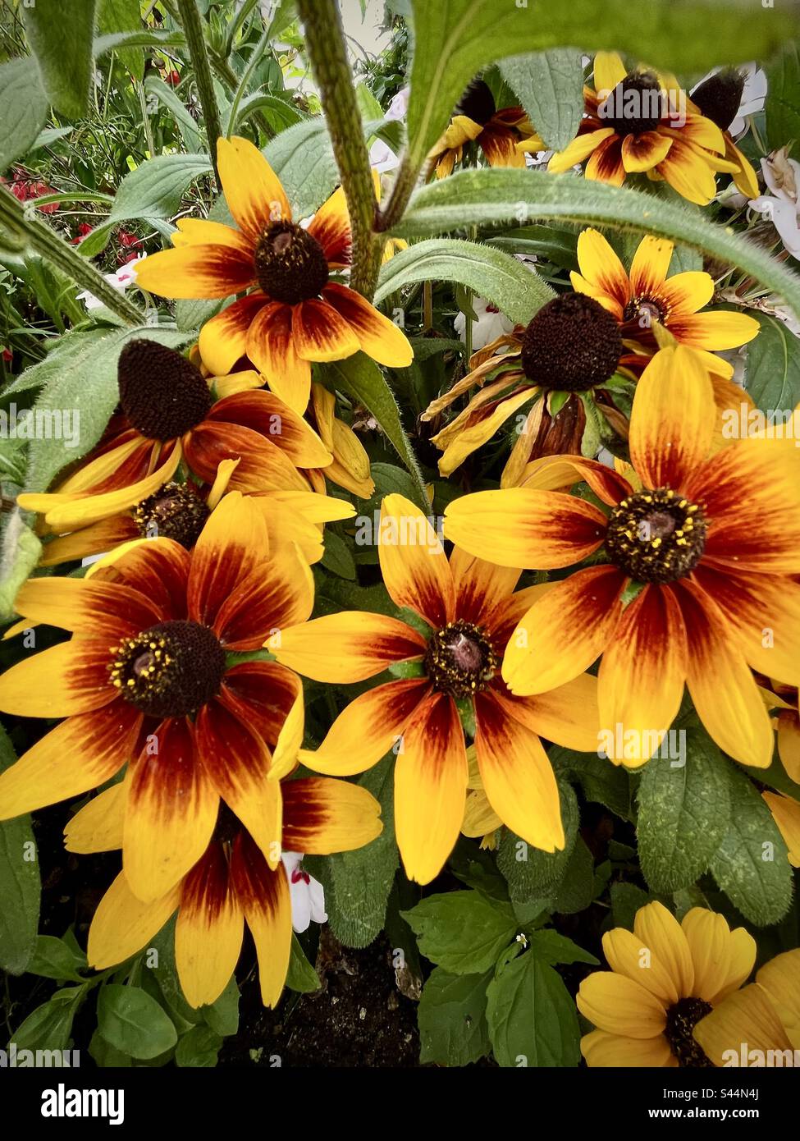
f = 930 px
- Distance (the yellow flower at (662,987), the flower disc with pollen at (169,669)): 7.1 in
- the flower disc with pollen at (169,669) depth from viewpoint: 7.9 in
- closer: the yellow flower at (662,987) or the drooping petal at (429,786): the drooping petal
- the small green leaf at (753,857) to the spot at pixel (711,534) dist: 3.6 in
